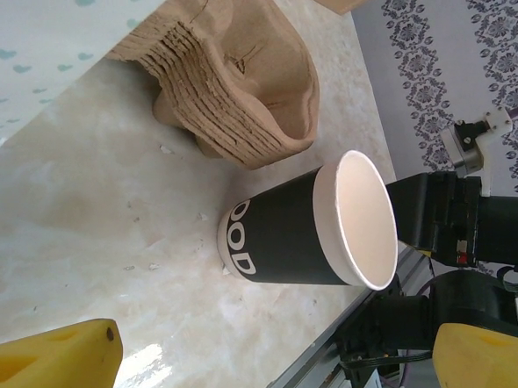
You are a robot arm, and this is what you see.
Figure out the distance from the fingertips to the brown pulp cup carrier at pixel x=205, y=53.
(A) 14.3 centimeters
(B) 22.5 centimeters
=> A
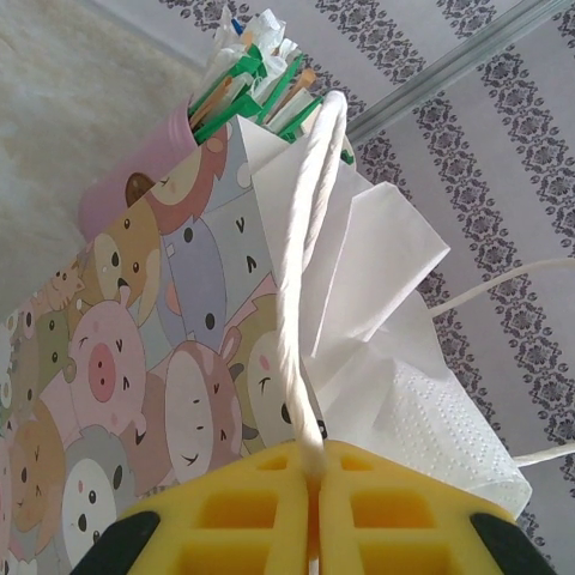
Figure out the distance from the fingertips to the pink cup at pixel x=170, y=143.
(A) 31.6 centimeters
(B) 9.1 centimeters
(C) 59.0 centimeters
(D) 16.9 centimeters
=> A
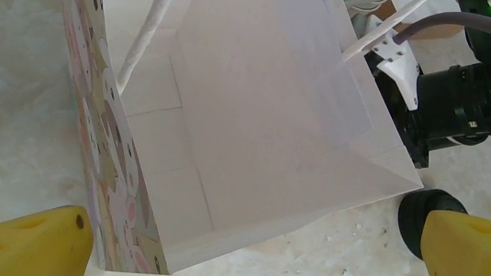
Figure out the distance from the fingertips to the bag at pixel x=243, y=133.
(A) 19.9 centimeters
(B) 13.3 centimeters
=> A
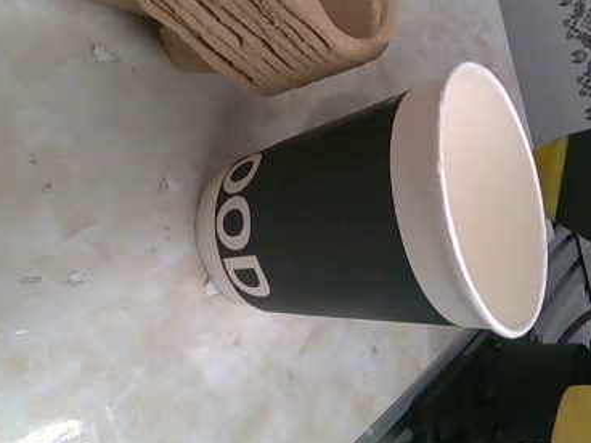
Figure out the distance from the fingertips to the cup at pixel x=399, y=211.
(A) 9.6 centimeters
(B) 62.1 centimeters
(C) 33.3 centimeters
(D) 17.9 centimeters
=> A
